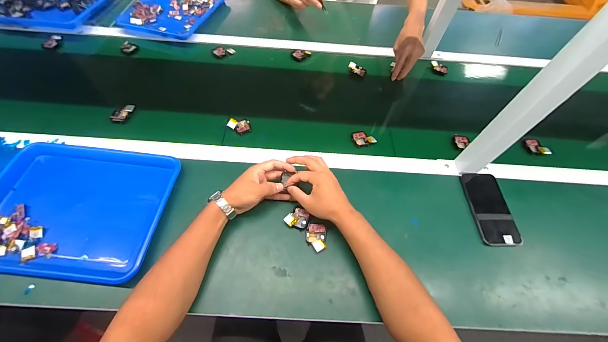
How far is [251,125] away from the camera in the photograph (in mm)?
617

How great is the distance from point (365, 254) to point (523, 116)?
1.135 ft

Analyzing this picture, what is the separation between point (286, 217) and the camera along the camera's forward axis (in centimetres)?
49.0

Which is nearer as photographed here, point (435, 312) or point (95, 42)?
point (435, 312)

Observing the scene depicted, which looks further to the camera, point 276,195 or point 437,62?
point 437,62

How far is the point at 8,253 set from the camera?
1.415 feet

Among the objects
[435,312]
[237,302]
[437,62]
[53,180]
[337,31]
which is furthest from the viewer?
[337,31]

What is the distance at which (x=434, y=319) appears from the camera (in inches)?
14.13

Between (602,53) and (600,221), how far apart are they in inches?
15.72

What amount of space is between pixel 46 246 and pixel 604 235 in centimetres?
106.5

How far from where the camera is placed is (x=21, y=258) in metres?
0.428

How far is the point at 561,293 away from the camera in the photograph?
44.4cm

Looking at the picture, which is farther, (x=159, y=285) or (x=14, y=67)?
(x=14, y=67)

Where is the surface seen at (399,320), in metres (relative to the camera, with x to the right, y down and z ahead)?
(0.138, 0.215, 0.368)

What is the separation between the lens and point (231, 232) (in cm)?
48.1

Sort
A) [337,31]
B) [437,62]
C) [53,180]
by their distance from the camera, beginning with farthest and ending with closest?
[337,31] → [437,62] → [53,180]

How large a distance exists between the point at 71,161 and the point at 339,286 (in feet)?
1.925

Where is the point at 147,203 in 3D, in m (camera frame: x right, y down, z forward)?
(-0.299, 0.062, 0.487)

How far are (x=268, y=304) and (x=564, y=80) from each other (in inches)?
22.06

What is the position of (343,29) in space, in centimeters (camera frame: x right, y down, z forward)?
(16.4, -59.5, 107.2)

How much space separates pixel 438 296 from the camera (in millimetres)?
441

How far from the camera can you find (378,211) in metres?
0.520

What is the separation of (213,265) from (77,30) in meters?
0.822
